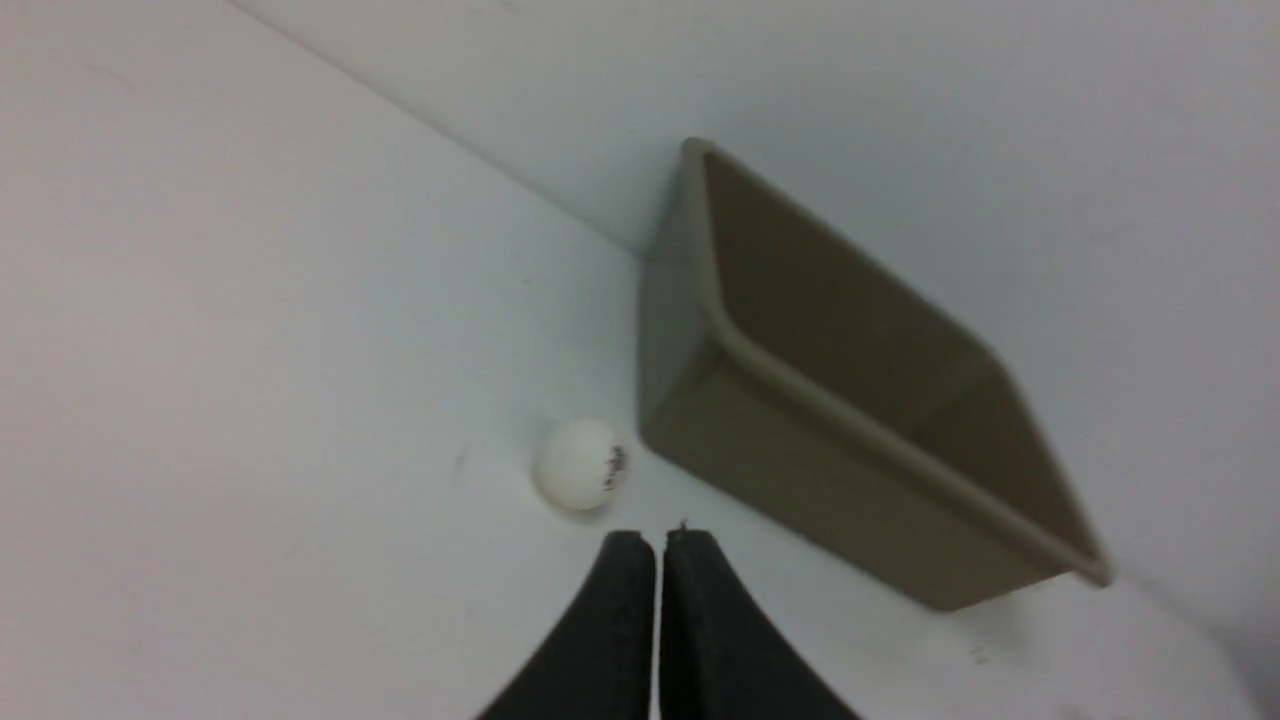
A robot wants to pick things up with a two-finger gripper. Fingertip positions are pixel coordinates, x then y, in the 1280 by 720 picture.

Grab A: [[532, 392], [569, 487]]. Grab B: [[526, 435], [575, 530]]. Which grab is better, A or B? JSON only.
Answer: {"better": "B", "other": "finger_hits_object"}

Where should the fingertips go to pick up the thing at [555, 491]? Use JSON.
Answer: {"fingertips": [[515, 432], [612, 530]]}

